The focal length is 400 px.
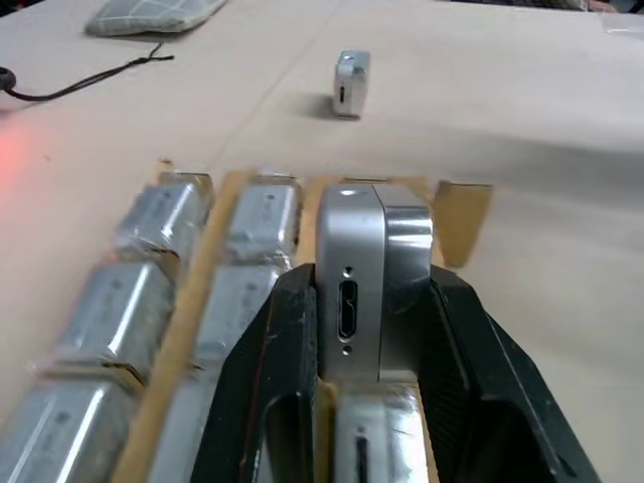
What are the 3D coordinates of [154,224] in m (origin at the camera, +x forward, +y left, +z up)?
(0.164, 0.069, 0.007)

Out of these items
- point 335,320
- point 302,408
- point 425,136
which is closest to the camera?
point 302,408

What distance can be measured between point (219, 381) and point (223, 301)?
76 mm

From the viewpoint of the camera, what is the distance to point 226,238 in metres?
0.16

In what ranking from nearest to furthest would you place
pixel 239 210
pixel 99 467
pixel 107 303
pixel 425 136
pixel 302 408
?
1. pixel 302 408
2. pixel 99 467
3. pixel 107 303
4. pixel 239 210
5. pixel 425 136

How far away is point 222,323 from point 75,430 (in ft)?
0.16

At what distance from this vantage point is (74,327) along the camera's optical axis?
13.2 cm

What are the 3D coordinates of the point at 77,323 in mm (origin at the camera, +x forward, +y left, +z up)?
(133, 82, -27)

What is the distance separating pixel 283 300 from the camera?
0.08 meters

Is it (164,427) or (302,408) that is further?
(164,427)

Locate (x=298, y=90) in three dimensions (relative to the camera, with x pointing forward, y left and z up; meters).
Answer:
(0.347, 0.021, 0.133)

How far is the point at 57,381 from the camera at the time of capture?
0.395 ft

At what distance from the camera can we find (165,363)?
0.429 feet

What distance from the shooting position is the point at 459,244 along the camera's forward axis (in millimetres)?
191

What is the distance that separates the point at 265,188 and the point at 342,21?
36.8 cm

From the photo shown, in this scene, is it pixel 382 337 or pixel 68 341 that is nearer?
pixel 382 337

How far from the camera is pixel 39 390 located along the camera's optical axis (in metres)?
0.12

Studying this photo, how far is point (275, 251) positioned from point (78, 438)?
0.278 feet

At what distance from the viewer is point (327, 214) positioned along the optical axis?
0.08 m

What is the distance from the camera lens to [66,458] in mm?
107

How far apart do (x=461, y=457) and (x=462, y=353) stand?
1.7 centimetres

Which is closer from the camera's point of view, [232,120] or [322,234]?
[322,234]

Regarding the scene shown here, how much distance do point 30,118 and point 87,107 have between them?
0.04m
